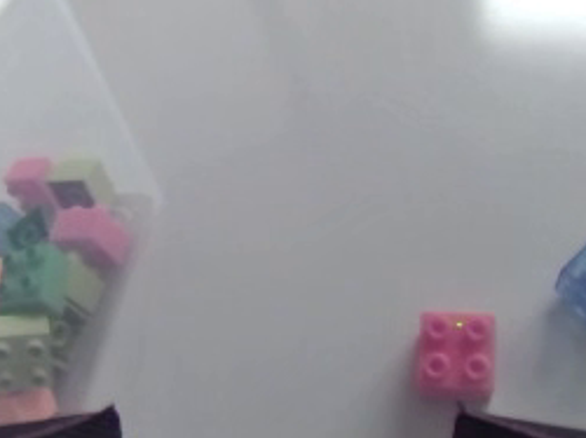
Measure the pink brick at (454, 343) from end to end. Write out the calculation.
True size ≈ 3.4 cm
Edge pixels: (454, 312), (454, 397)
Size in pixels = 397 − 312 = 85 px
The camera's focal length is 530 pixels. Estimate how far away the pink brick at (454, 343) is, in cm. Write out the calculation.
Distance = focal length × true size ÷ size in pixels = 530 × 3.4 ÷ 85 = 21.2 cm
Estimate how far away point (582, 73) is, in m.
0.270
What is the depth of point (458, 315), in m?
0.208
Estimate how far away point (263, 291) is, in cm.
25.9
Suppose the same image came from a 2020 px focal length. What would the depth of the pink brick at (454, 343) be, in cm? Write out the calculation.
Distance = focal length × true size ÷ size in pixels = 2020 × 3.4 ÷ 85 = 80.8 cm
